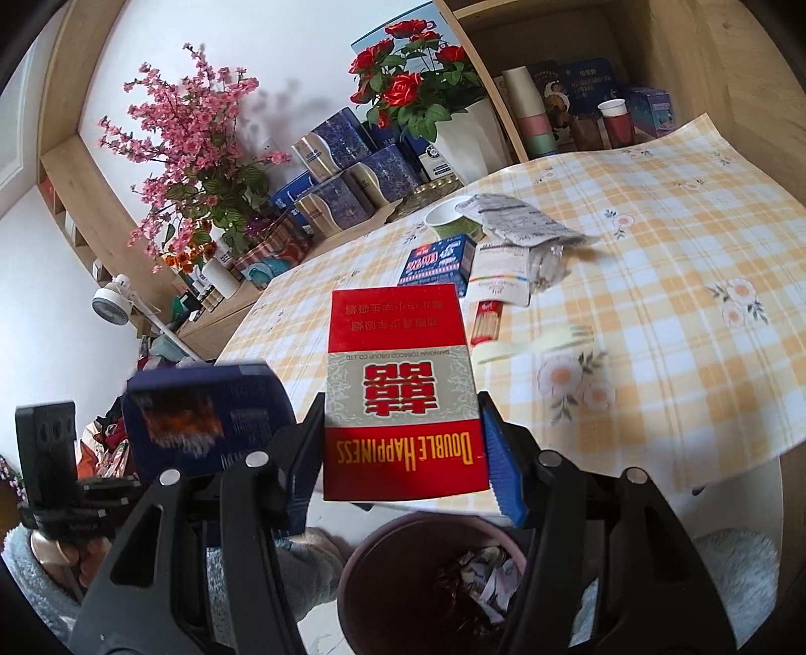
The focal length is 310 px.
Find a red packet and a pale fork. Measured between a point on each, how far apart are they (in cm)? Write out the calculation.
Red packet: at (404, 435), depth ≈ 10.2 cm
Pale fork: at (572, 335), depth ≈ 24.6 cm
Gap in the image plane ≈ 15.1 cm
Depth gap = 24.6 − 10.2 = 14.4 cm
Straight-line distance = √(gap in the image plane² + depth gap²) = √(15.1² + 14.4²) = 20.9 cm
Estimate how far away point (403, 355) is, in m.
0.119
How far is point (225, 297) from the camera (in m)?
1.289
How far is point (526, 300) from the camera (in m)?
0.306
